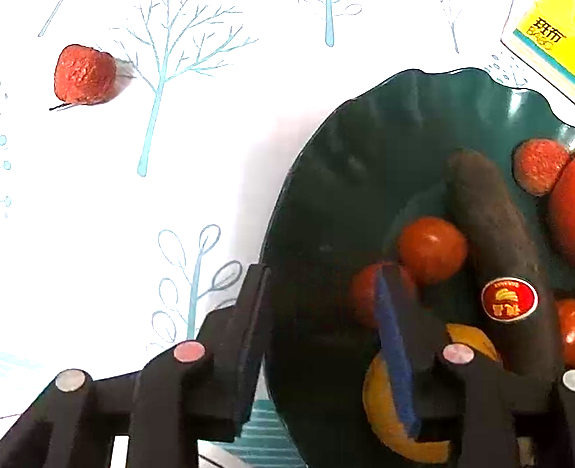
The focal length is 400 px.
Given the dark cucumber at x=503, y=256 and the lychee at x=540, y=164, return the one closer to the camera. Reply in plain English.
Between the lychee at x=540, y=164 and the dark cucumber at x=503, y=256, the nearer to the camera turns out to be the dark cucumber.
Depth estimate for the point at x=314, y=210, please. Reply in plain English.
Measured from the camera, the point at x=314, y=210 is 15.9 cm away.
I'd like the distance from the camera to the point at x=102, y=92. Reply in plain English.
The depth of the point at x=102, y=92 is 16.3 cm.
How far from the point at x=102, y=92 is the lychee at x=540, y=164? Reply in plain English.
From the lychee at x=540, y=164 to the point at x=102, y=92 it is 22.5 cm.
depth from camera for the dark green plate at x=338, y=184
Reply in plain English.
In this image, the depth of the dark green plate at x=338, y=184 is roughly 16.7 cm.
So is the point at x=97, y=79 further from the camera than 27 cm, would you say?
No.
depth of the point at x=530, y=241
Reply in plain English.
Looking through the camera, the point at x=530, y=241 is about 15.0 cm away.
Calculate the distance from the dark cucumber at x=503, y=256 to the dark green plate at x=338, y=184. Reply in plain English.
The actual distance between the dark cucumber at x=503, y=256 and the dark green plate at x=338, y=184 is close to 7.7 cm.
